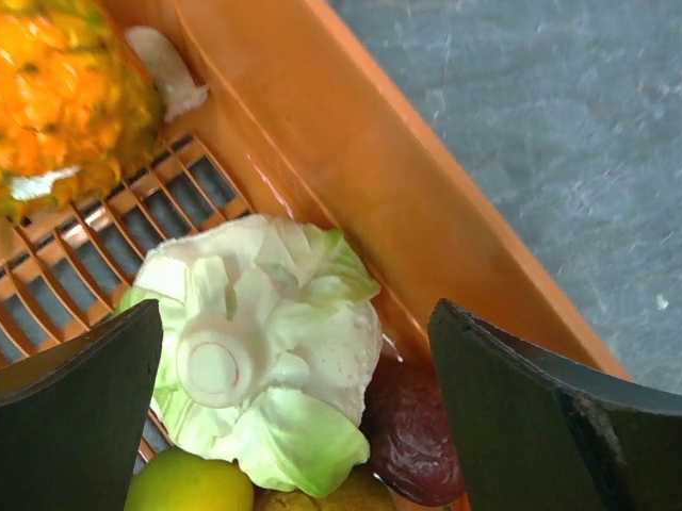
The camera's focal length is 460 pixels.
farther one between the spot at pixel (x=260, y=281) and the spot at pixel (x=491, y=82) ... spot at pixel (x=491, y=82)
d(the spot at pixel (x=9, y=61), the spot at pixel (x=542, y=119)) (cm) ... 30.7
measured depth of the spot at pixel (x=542, y=119) (cm) ... 32.4
range to the spot at pixel (x=9, y=61) (cm) ... 16.0
